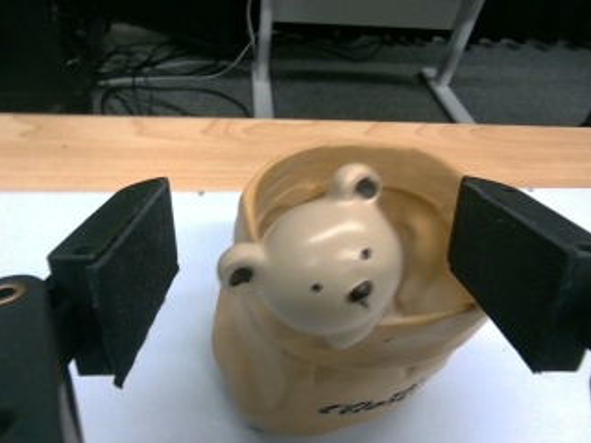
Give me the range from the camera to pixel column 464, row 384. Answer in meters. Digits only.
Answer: 0.162
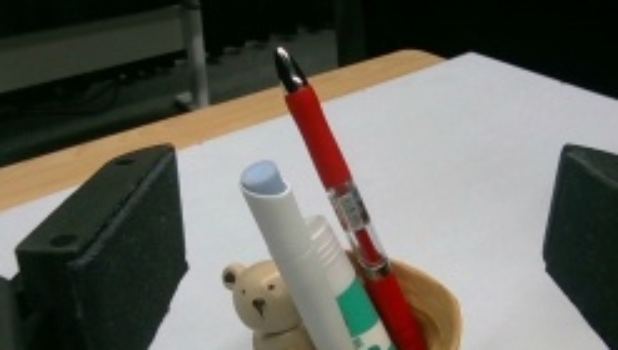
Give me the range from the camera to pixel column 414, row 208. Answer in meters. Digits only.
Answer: 0.398
